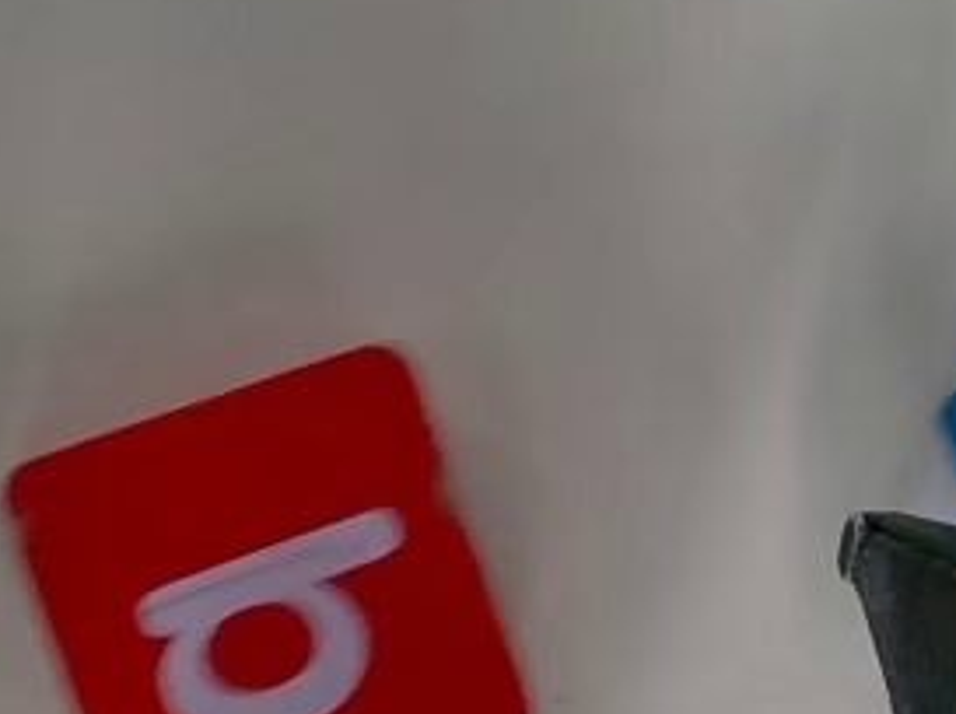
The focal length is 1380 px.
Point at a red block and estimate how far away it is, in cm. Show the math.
Position in the image: (260, 589)
Edge pixels: (70, 680), (466, 539)
Apparent span = √((466 − 70)² + (680 − 539)²) = 420 px
Real span ≈ 3.0 cm
Distance from the camera = focal length × real span ÷ apparent span = 1380 × 3.0 ÷ 420 = 9.9 cm
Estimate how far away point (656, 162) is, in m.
0.12
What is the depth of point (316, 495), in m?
0.10
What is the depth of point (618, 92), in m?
0.12
